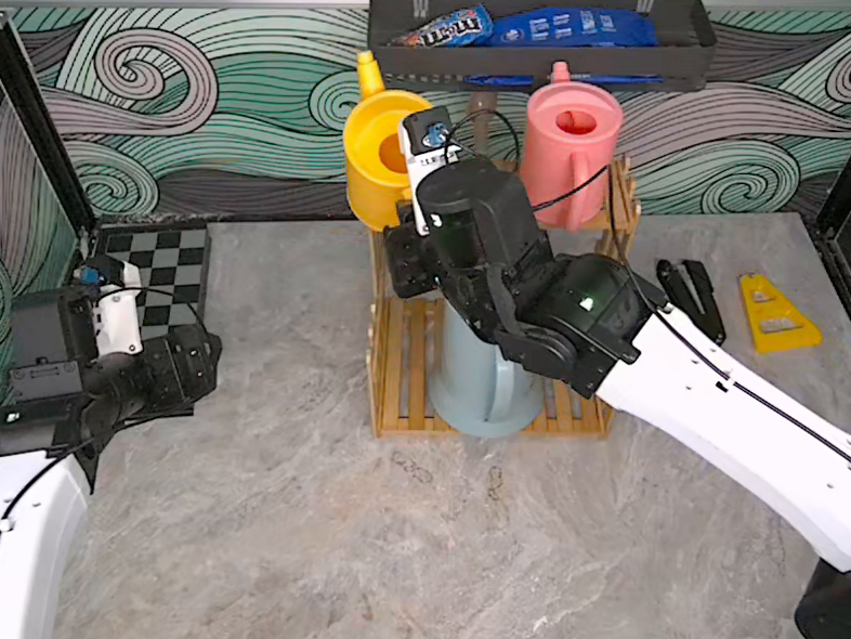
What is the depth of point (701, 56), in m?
0.91
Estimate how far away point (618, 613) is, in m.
0.85
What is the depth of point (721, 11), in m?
1.01
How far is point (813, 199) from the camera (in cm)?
125.6
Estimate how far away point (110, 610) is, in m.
0.86
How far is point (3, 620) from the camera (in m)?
0.44
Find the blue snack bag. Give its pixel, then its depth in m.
(541, 27), 0.943 m
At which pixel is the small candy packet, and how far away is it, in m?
(465, 27), 0.934 m
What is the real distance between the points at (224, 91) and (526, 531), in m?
0.71
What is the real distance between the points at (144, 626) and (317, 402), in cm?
32.3
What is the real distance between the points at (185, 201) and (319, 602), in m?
0.68
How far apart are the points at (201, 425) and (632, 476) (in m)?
0.54
